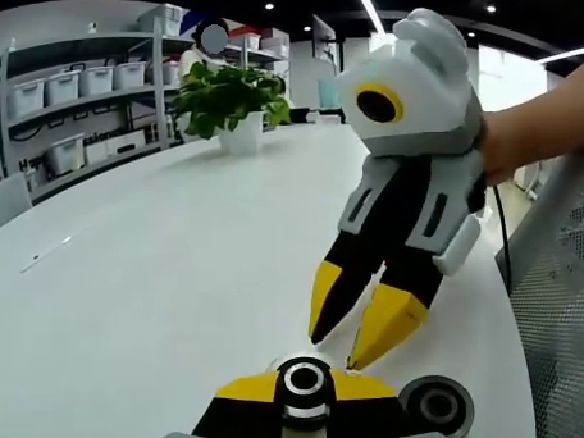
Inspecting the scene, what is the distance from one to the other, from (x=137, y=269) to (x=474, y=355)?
1.020 feet

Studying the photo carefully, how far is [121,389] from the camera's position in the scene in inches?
4.78

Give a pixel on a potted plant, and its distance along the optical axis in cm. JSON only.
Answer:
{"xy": [232, 91], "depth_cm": 70.8}

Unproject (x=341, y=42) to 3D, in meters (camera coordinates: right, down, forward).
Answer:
(0.361, -1.462, 1.865)

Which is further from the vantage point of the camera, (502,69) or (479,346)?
(502,69)

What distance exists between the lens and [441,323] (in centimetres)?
16.3

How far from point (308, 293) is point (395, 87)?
6.24 inches

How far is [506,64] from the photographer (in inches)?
139.33

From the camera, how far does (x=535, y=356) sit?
0.394 ft

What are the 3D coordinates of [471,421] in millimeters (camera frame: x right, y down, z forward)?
(82, 92, 77)

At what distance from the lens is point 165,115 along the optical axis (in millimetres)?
2310

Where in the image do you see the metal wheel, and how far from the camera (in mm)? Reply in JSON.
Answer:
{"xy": [305, 386], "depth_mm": 107}

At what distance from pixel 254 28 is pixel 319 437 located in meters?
5.21

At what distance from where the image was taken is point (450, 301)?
0.598 ft

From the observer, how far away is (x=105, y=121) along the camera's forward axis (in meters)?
2.14

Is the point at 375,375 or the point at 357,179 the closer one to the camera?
the point at 375,375

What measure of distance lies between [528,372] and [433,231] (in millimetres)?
127

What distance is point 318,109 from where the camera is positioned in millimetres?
1991

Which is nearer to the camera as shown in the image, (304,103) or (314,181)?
(314,181)
